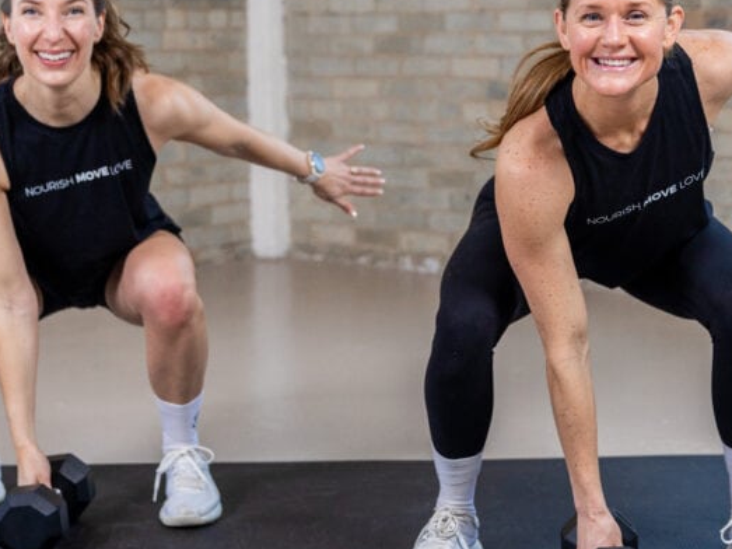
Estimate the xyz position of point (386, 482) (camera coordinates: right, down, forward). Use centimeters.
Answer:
(5, 45, 337)

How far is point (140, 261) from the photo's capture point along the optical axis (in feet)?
10.3

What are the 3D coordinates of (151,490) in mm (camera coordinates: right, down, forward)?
(-462, 467, 3363)

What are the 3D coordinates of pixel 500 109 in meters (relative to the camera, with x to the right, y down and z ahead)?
(0.51, -0.62, 5.81)

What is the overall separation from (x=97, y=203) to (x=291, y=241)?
11.4 ft

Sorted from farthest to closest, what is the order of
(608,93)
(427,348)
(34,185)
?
(427,348), (34,185), (608,93)

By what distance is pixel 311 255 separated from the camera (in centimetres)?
650

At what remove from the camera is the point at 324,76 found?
631 cm

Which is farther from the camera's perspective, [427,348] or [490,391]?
[427,348]

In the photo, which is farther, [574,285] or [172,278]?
[172,278]

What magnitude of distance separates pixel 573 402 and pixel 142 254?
1034mm

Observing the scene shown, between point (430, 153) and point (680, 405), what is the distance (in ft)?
7.38

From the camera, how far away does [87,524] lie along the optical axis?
10.3ft

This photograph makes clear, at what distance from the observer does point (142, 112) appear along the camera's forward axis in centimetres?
309

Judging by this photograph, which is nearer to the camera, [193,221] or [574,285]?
[574,285]

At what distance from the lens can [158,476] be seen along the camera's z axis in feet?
10.6

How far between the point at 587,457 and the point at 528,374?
1.81m

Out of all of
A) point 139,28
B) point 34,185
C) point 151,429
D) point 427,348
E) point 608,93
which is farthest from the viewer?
point 139,28

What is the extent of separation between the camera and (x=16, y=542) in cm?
288

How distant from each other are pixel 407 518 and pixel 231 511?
372 mm

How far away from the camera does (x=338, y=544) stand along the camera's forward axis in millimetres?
2987

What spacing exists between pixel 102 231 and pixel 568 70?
41.6 inches

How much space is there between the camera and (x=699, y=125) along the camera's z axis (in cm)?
264
